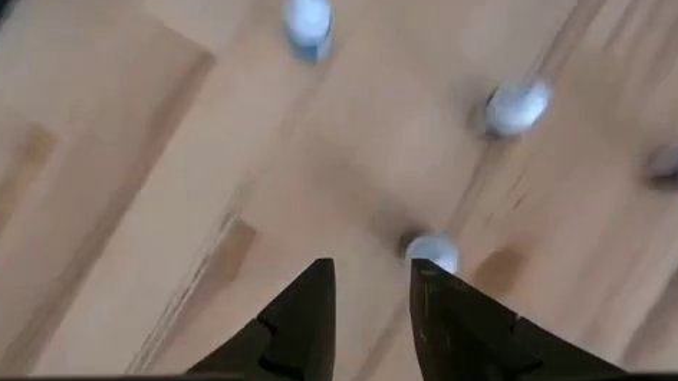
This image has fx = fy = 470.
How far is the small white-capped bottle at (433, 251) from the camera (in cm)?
16.8
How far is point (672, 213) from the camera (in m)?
0.202
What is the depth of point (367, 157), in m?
0.204
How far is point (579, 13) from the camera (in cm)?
20.1
